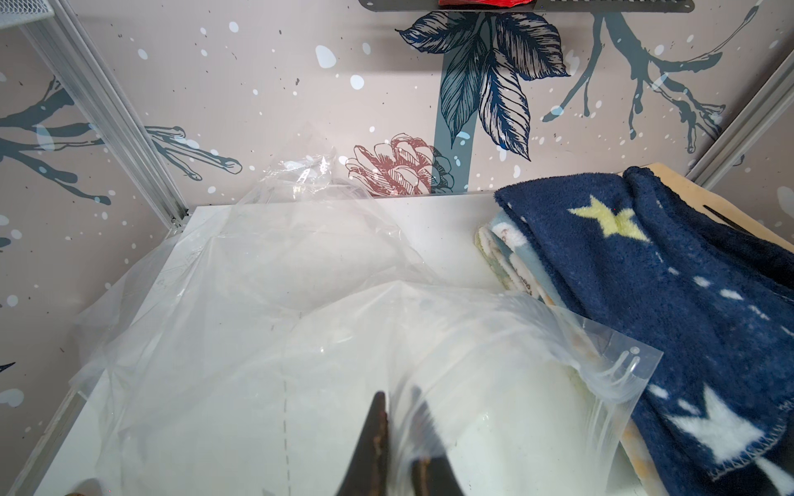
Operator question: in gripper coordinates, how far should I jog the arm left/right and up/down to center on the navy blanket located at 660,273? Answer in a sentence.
The alignment correction needed for the navy blanket located at 660,273 in the gripper's frame is 10.1 in right and 2.3 in down.
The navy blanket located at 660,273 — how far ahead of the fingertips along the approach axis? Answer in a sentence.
For the fingertips to be even with the navy blanket located at 660,273, the arm must advance 6.5 in.
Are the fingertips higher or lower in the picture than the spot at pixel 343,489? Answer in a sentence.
The fingertips are higher in the picture.
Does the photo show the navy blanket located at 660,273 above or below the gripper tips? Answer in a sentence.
The navy blanket located at 660,273 appears above the gripper tips in the photo.
